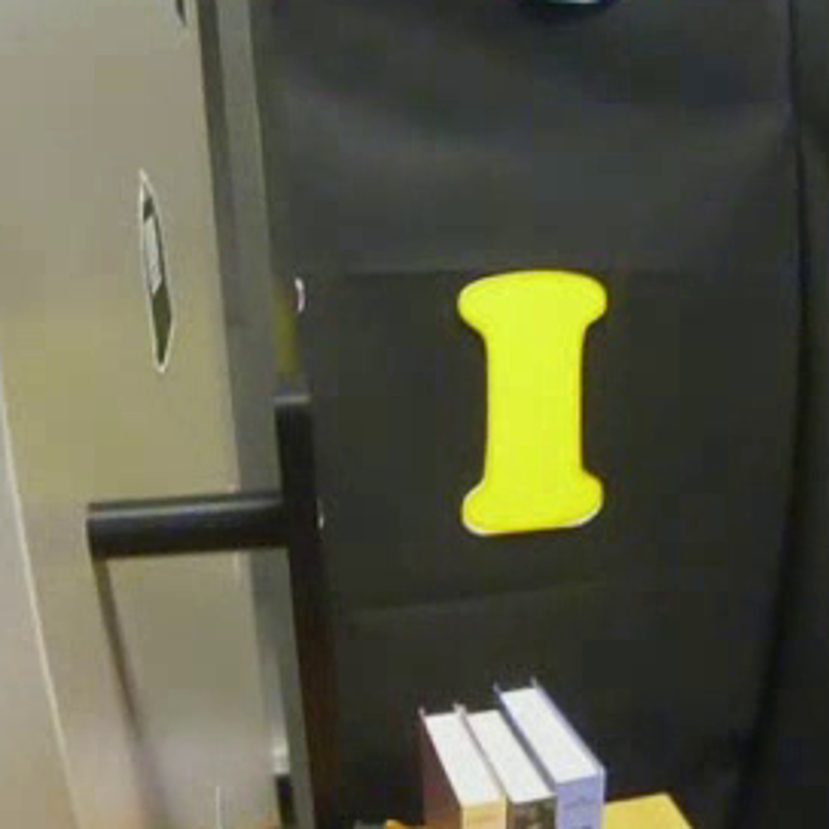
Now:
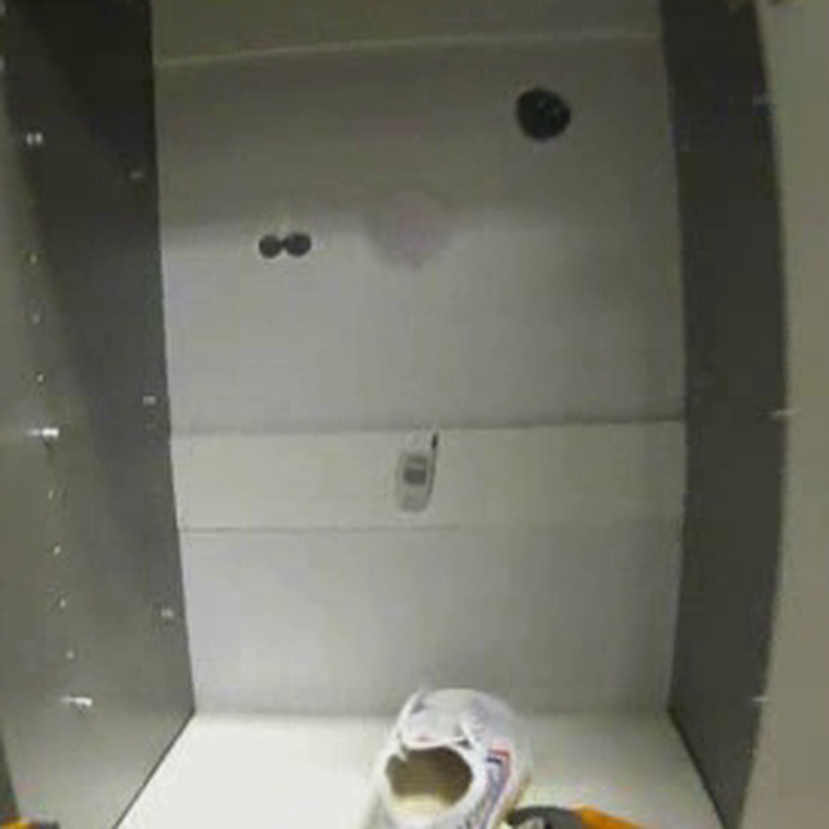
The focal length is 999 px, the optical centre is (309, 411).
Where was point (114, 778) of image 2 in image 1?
out of view
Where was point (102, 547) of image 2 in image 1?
out of view
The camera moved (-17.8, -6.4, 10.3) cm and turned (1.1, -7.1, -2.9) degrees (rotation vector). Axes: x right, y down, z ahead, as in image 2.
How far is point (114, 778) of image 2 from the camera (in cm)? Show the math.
Match in image 1: out of view, so can't triangulate
Depth by eye ≈ 53.9 cm
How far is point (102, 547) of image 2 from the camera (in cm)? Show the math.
Match in image 1: out of view, so can't triangulate
Depth by eye ≈ 56.2 cm
